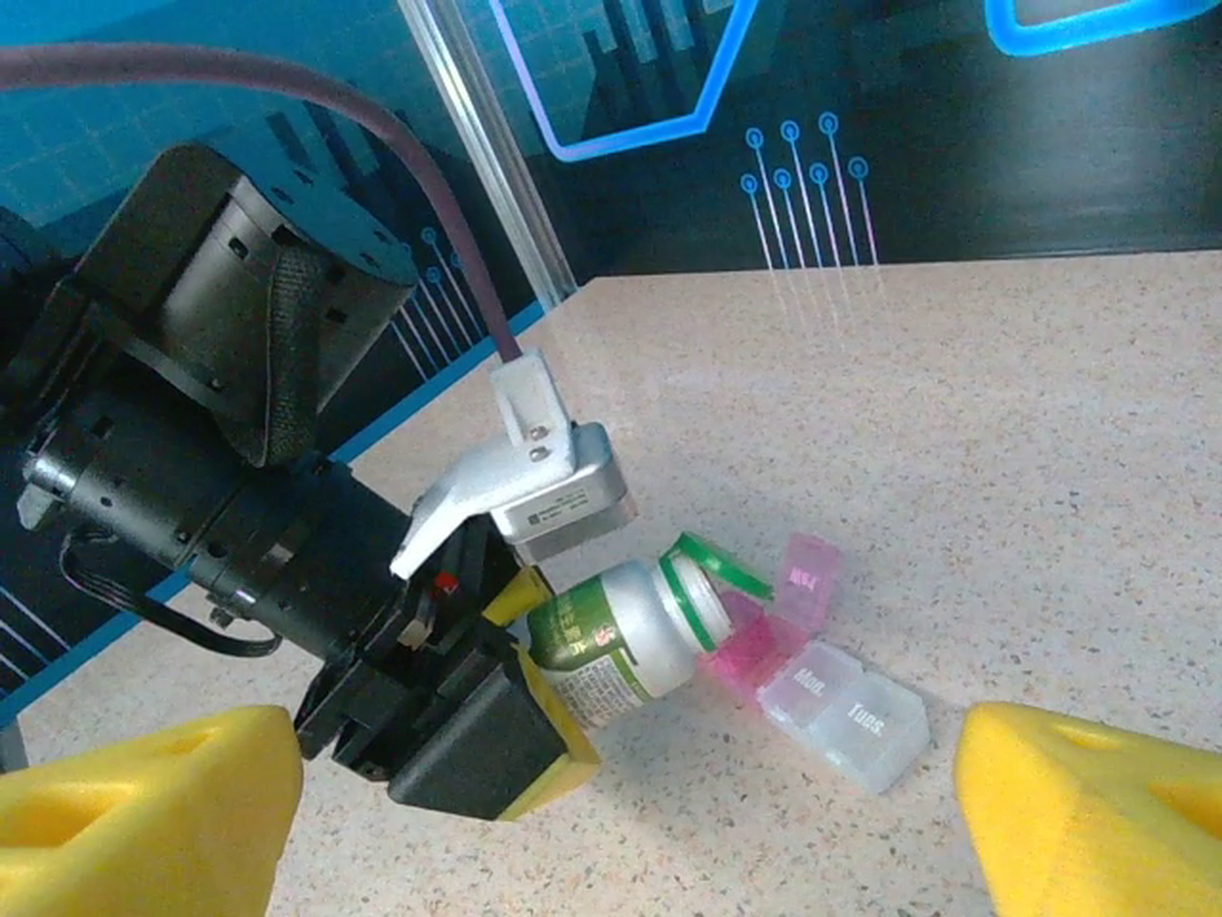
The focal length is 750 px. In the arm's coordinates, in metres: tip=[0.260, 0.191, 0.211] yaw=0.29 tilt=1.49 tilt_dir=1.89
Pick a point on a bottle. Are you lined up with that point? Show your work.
Bottle: pixel (640, 640)
Where the gripper would land if lowered straight down: below the image
Error right in the image: about -0.031 m
Error up in the image: about 0.126 m
Image right, in the arm's axes = (cos(yaw), sin(yaw)) = (cos(0.29), sin(0.29)) = (0.958, 0.286)
Image up, in the arm's axes = (-sin(yaw), cos(yaw)) = (-0.286, 0.958)
Move = error right * image right + error up * image up = -0.031 * (0.958, 0.286) + 0.126 * (-0.286, 0.958) = (-0.066, 0.112) m
New position = tip + move = (0.260, 0.191) + (-0.066, 0.112) = (0.194, 0.303) m
Distance to move = sqrt((-0.066)^2 + 0.112^2) = 0.130 m
Lined up (within 0.02 m)? 0.130 >= 0.02, so no
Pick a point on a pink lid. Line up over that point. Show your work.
Pink lid: pixel (812, 568)
Where the gripper would land if lowered straight down: below the image
Error right in the image: about 0.032 m
Error up in the image: about 0.199 m
Image right, in the arm's axes = (cos(yaw), sin(yaw)) = (cos(0.29), sin(0.29)) = (0.958, 0.286)
Image up, in the arm's axes = (-sin(yaw), cos(yaw)) = (-0.286, 0.958)
Move = error right * image right + error up * image up = 0.032 * (0.958, 0.286) + 0.199 * (-0.286, 0.958) = (-0.026, 0.200) m
New position = tip + move = (0.260, 0.191) + (-0.026, 0.200) = (0.234, 0.391) m
Distance to move = sqrt((-0.026)^2 + 0.200^2) = 0.202 m
Lined up before the move (within 0.02 m)? 0.202 >= 0.02, so no
